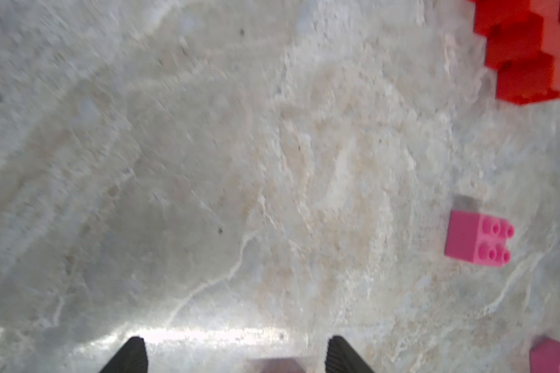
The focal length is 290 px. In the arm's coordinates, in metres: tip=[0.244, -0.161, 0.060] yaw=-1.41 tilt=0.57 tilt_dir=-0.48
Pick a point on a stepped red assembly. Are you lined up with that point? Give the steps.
Stepped red assembly: at (541, 29)
Spot straight below the gripper: (201, 291)
Offset right in the image ≈ 0.212 m
Offset up in the image ≈ 0.141 m
Image right, in the arm's axes = (cos(yaw), sin(yaw)) = (cos(-1.41), sin(-1.41)) = (0.160, -0.987)
Image up, in the arm's axes = (-sin(yaw), cos(yaw)) = (0.987, 0.160)
Move = offset right * image right + offset up * image up = 0.212 * (0.160, -0.987) + 0.141 * (0.987, 0.160) = (0.173, -0.187) m
New position = tip + move = (0.244, -0.161) + (0.173, -0.187) = (0.417, -0.348) m
Length of the move = sqrt(0.173^2 + (-0.187)^2) = 0.255 m
Lined up (within 0.02 m)? 0.255 >= 0.02, so no
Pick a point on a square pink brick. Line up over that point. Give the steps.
Square pink brick: at (558, 365)
Spot straight below the gripper: (201, 291)
Offset right in the image ≈ 0.294 m
Offset up in the image ≈ -0.091 m
Image right, in the arm's axes = (cos(yaw), sin(yaw)) = (cos(-1.41), sin(-1.41)) = (0.160, -0.987)
Image up, in the arm's axes = (-sin(yaw), cos(yaw)) = (0.987, 0.160)
Move = offset right * image right + offset up * image up = 0.294 * (0.160, -0.987) + (-0.091) * (0.987, 0.160) = (-0.043, -0.305) m
New position = tip + move = (0.244, -0.161) + (-0.043, -0.305) = (0.201, -0.466) m
Length of the move = sqrt((-0.043)^2 + (-0.305)^2) = 0.308 m
Lined up before moving (within 0.02 m)? 0.308 >= 0.02, so no
